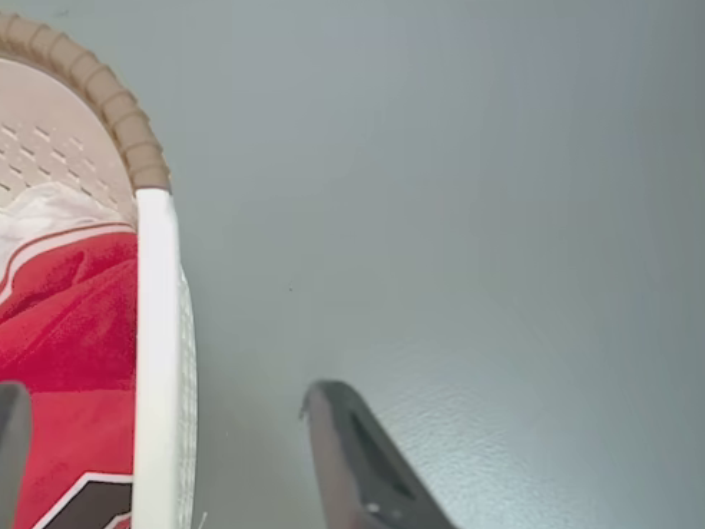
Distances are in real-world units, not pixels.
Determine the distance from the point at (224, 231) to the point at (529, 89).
13.7 cm.

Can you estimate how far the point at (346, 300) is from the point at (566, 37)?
14.2 cm.

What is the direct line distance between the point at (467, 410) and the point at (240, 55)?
18.6 cm.

